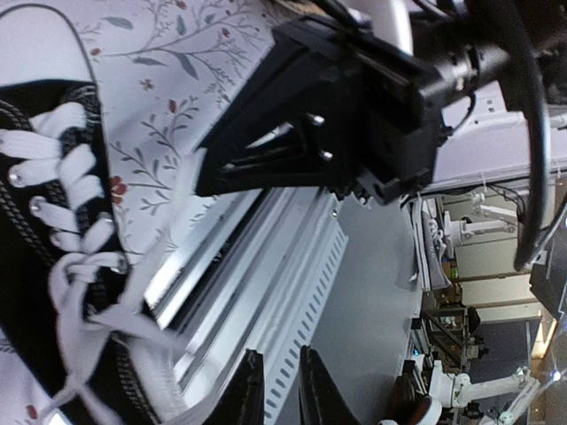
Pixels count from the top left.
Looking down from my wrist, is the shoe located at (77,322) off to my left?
yes

